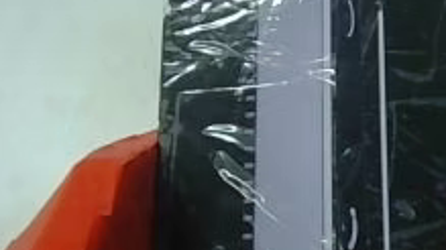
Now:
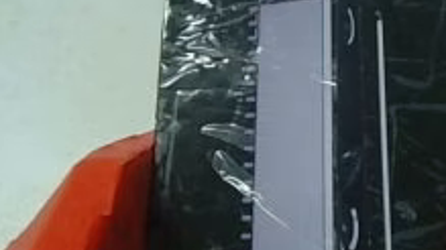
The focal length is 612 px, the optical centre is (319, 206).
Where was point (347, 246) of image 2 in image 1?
moved
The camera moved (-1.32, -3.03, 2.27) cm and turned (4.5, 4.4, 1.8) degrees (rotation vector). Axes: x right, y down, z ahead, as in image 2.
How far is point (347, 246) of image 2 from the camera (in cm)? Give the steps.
In image 1: it moved, so can't triangulate
Depth by eye ≈ 10.4 cm
